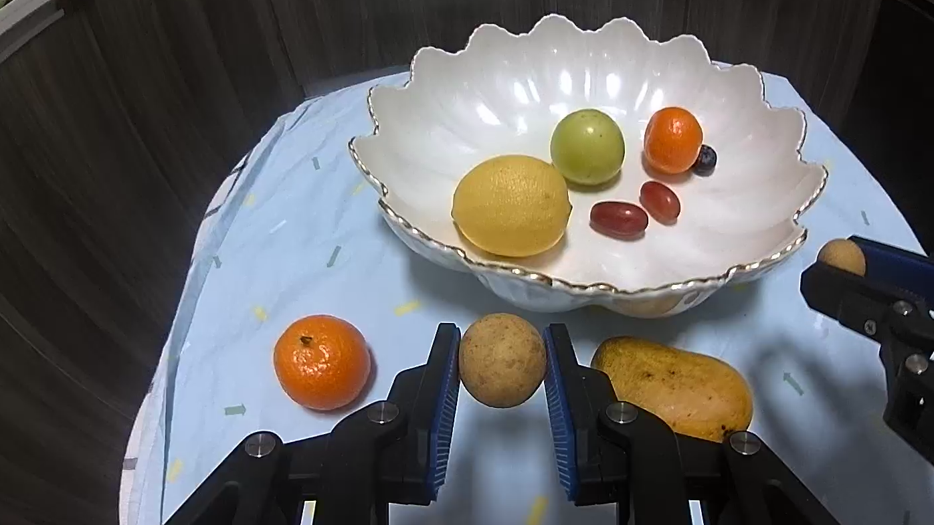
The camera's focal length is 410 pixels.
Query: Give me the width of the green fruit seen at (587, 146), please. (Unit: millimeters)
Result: 47 millimeters
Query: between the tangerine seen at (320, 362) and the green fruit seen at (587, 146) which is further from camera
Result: The green fruit
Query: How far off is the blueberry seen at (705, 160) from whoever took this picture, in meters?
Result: 0.257 meters
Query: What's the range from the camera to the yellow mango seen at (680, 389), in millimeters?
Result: 142 millimeters
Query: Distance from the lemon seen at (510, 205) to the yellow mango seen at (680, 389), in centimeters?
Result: 11.2 centimeters
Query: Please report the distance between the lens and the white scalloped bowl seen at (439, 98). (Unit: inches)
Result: 11.5 inches
